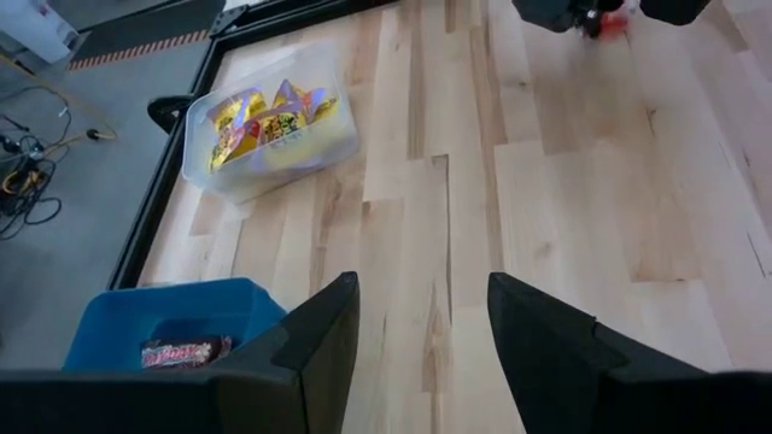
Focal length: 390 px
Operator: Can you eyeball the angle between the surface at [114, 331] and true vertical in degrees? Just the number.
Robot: 2
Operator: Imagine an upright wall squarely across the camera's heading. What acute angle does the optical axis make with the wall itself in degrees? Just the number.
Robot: 35
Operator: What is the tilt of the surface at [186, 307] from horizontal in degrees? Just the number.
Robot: 82
